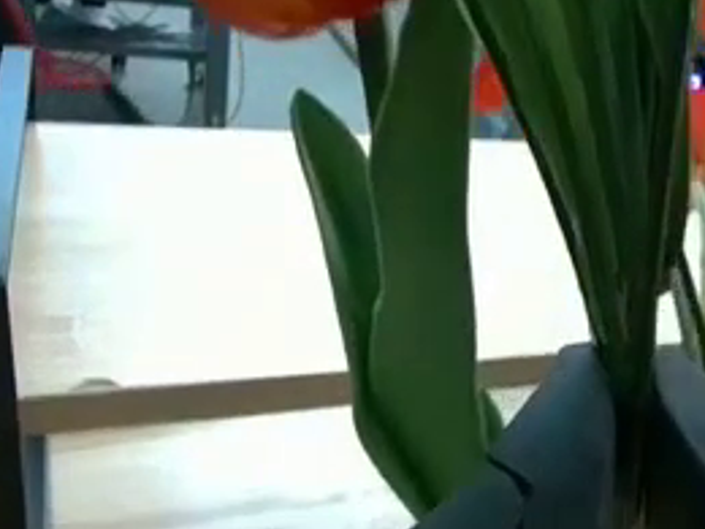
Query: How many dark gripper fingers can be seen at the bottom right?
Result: Two gripper fingers can be seen.
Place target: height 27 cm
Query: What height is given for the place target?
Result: The height given is 27 cm.
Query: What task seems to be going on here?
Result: The gripper seems to be handling a flower or plant, perhaps to move or arrange it.
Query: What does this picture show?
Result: A dark gripper is closed around green plant stems in front of pale boards with a brown edge, with orange-red blooms partly in view.
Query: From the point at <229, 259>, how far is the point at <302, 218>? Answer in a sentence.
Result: They're about 4.4 cm apart.
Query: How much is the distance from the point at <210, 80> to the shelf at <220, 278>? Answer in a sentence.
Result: I'd say 295.6 cm.
